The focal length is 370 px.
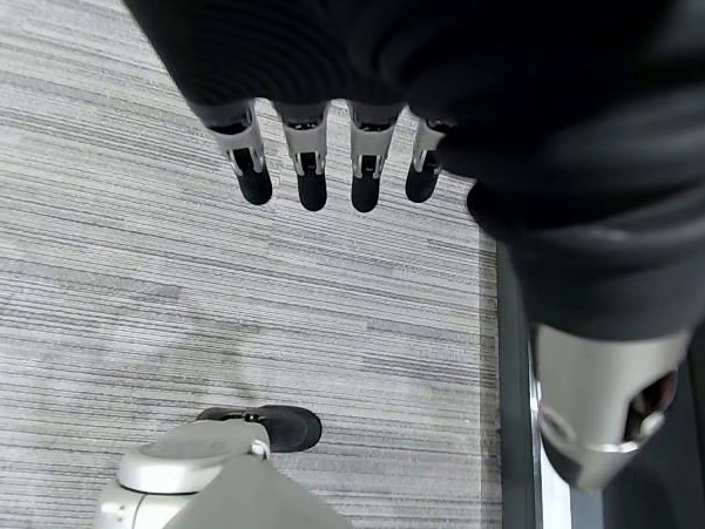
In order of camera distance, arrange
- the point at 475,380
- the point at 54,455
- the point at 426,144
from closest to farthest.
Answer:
the point at 426,144, the point at 54,455, the point at 475,380

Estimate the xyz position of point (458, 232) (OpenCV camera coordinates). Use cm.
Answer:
(23.0, -6.8, 79.7)

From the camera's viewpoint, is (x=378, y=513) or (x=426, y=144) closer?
(x=426, y=144)

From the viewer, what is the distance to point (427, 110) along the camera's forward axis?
0.212 feet

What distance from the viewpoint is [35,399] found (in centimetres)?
51.5

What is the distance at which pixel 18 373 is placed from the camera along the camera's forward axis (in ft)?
1.699

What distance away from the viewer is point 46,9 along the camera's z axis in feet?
2.258

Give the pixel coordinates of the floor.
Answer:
(155, 278)

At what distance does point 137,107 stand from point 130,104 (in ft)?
0.038

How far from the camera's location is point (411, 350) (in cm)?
68.9

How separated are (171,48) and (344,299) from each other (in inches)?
24.42

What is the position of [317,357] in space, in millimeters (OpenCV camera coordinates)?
(-62, 164, 638)

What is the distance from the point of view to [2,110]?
618 mm

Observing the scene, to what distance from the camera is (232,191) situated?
2.247 feet

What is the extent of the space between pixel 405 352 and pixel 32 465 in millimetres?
579

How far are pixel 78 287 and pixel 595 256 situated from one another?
2.273 ft

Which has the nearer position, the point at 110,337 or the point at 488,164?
the point at 488,164

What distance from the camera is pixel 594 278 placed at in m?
0.046
